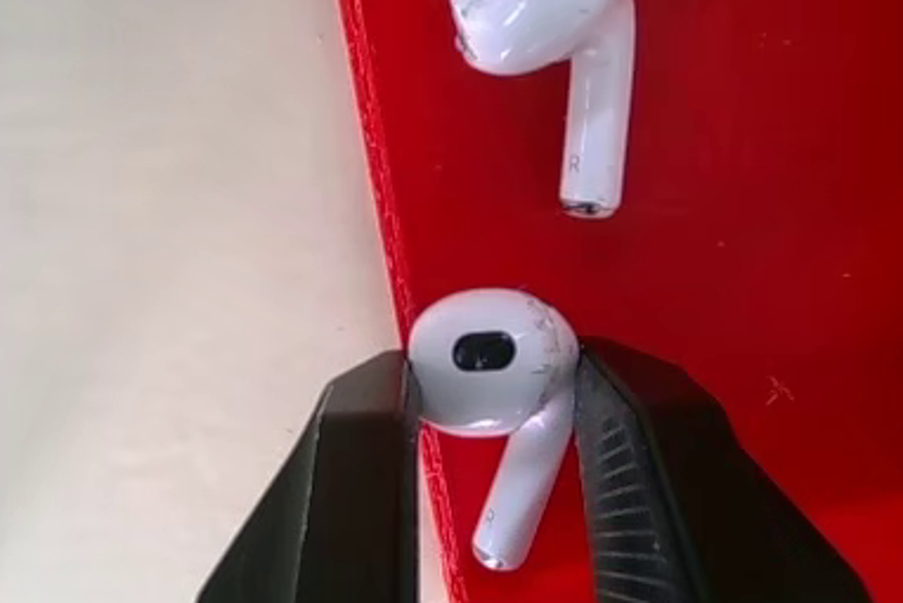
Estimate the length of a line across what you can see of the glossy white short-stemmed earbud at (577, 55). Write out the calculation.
True size ≈ 1.8 cm
Endpoints: (476, 68), (633, 49)
Size in pixels = √((633 − 476)² + (68 − 49)²) = 158 px
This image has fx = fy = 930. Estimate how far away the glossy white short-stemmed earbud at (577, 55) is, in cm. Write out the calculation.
Depth = focal length × true size / size in pixels = 930 × 1.8 / 158 = 10.6 cm
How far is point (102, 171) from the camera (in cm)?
12.6
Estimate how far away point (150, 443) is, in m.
0.135
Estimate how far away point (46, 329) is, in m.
0.131
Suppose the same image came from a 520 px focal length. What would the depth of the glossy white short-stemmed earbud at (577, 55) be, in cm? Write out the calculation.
Depth = focal length × true size / size in pixels = 520 × 1.8 / 158 = 5.9 cm
